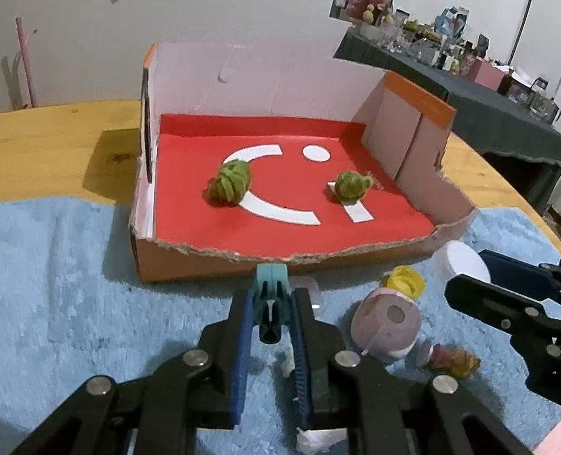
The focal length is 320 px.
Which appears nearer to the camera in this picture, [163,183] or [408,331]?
[408,331]

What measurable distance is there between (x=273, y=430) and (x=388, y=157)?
1.073 ft

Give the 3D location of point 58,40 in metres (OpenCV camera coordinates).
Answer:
(-0.869, -0.731, 0.879)

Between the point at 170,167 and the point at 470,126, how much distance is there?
0.971 metres

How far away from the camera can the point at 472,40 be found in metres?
1.327

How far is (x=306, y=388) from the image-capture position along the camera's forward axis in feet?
0.233

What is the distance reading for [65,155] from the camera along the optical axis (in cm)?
29.3

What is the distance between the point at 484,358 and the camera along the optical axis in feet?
0.664

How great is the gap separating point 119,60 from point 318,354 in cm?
135.3

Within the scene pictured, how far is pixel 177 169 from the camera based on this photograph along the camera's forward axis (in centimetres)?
29.8

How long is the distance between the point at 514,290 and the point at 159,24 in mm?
1324

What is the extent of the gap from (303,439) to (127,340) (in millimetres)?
116

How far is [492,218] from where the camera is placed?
353mm

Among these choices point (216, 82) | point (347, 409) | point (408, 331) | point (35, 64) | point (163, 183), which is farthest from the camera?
point (35, 64)

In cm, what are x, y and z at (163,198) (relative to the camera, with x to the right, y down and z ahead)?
(-10.0, -2.4, 26.3)

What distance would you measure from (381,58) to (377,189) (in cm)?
95.2

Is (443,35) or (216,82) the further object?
(443,35)

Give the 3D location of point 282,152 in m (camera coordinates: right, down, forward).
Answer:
(0.003, -0.086, 0.361)

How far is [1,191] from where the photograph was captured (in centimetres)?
23.2

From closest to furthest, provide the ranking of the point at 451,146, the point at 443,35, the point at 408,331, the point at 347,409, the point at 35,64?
the point at 347,409, the point at 408,331, the point at 451,146, the point at 35,64, the point at 443,35

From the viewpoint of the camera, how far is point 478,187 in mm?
430

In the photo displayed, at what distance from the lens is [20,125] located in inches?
12.69

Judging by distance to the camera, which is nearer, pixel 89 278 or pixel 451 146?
pixel 89 278
